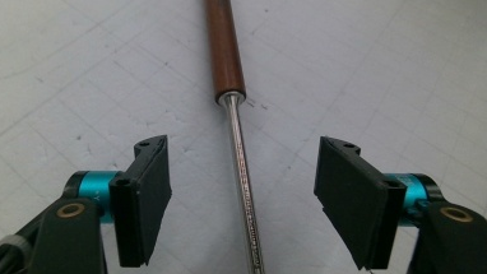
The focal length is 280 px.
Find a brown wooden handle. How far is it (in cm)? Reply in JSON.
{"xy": [228, 82], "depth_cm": 14.7}
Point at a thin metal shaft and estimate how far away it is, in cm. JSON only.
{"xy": [232, 98], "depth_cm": 14.7}
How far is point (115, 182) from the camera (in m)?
0.07
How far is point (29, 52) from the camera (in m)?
0.17
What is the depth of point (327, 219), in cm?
13.8
